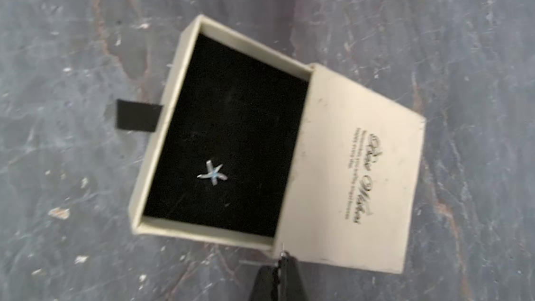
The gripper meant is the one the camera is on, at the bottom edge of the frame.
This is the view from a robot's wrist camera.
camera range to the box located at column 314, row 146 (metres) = 0.140
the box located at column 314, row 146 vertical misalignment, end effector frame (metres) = up: 0.013
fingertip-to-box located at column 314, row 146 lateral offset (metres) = right: 0.017
